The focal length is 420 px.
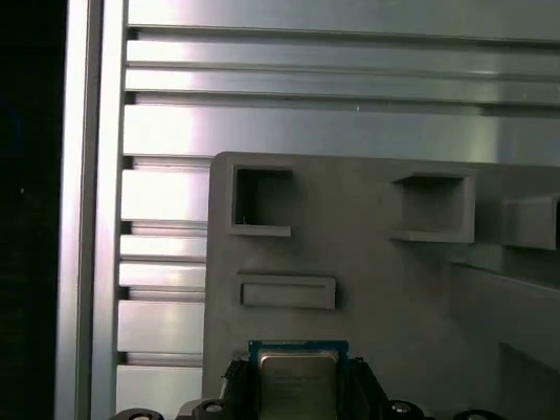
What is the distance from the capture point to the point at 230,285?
245 millimetres

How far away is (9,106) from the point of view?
1.09m

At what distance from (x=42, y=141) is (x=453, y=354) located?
1157 mm

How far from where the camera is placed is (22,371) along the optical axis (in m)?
1.08

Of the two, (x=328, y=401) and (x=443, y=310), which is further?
(x=443, y=310)

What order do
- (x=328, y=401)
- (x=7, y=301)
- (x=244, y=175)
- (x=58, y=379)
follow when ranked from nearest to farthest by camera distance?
(x=328, y=401) → (x=244, y=175) → (x=58, y=379) → (x=7, y=301)

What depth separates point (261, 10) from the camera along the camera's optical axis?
0.26 metres

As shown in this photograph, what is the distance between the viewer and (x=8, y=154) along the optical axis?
3.592 ft

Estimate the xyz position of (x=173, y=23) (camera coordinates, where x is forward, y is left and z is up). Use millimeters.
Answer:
(254, 66, 115)

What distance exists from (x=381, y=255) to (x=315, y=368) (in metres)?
0.11

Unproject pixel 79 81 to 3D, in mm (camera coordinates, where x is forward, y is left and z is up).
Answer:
(251, 123, 79)

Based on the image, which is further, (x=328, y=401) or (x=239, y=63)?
(x=239, y=63)

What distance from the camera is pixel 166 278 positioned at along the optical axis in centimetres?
25.1

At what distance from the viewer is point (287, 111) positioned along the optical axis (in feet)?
0.83

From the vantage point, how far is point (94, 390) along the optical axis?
0.815 ft

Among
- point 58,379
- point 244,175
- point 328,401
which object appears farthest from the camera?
point 58,379

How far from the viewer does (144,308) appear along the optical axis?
0.820 feet

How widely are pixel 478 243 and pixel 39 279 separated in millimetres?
1143

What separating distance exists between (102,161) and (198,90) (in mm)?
73

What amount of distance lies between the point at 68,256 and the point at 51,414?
3.581ft

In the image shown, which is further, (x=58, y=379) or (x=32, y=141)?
(x=32, y=141)

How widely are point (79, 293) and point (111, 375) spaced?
0.05 m

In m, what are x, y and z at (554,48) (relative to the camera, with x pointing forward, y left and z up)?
(0.260, -0.173, 0.102)
